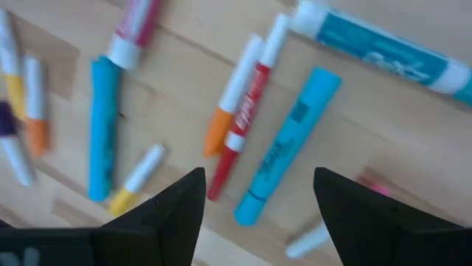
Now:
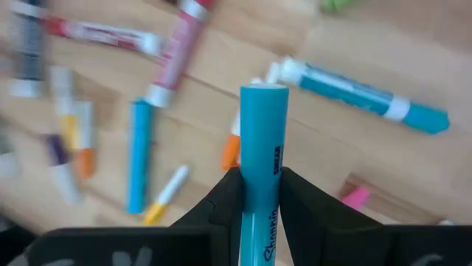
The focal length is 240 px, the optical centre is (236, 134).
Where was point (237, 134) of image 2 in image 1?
[226, 109]
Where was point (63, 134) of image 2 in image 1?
[9, 99]
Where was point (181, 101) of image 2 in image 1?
[154, 62]
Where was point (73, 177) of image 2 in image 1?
[24, 154]
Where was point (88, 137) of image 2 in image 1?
[39, 104]
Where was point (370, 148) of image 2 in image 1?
[399, 135]
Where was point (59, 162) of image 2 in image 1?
[4, 134]
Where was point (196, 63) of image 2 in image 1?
[175, 10]
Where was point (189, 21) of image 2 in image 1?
out of view
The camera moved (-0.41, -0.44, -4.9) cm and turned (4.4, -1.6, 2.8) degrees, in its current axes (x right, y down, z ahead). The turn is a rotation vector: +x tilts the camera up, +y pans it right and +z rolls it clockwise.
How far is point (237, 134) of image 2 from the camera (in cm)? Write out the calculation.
In image 1: (226, 109)
Lens distortion: small
Without the rotation = (226, 109) rotated by (-4.4, 1.6, -2.8) degrees = (232, 128)
Shift in y = 128 − 134 = -6 px, too small to triangulate
Estimated depth ≈ 20.7 cm
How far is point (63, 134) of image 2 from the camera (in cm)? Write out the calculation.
In image 1: (9, 99)
Lens distortion: small
Without the rotation = (9, 99) rotated by (-4.4, 1.6, -2.8) degrees = (22, 129)
Shift in x = 22 − 63 = -41 px
Pixels from centre = 22 − 236 = -214 px
Depth = (focal length × move right − pixels from centre × move ahead) ÷ shift = (240 × (-0.41) − (-214) × (-4.9)) ÷ (-41) = (-98.4 − 1048.6) ÷ (-41) = -1147 ÷ (-41) = 28.0 cm
